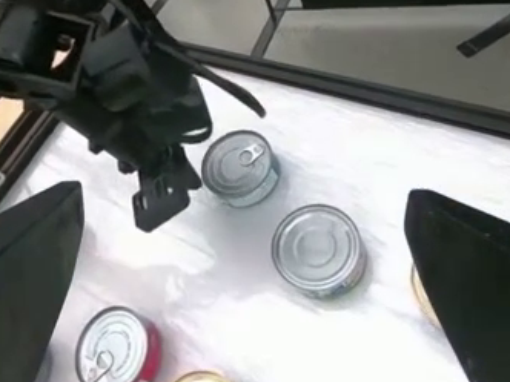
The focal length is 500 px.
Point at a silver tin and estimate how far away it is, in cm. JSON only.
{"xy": [318, 247], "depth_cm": 47.3}
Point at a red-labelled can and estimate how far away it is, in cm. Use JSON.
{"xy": [117, 353], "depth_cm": 49.6}
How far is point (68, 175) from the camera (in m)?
0.719
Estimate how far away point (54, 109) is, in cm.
42.4
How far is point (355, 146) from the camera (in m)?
0.555
